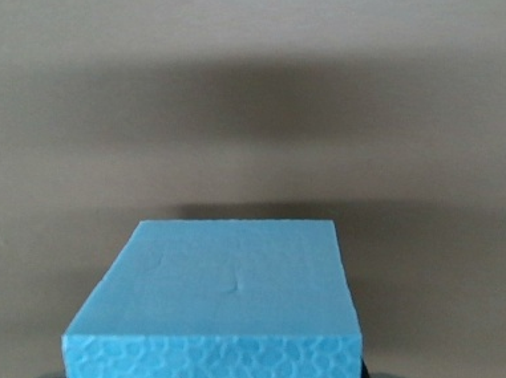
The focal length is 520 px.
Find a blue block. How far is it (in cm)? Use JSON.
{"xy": [213, 348], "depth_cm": 10.0}
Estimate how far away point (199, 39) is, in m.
0.16
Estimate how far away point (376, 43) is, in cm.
16.1
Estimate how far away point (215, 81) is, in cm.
16.7
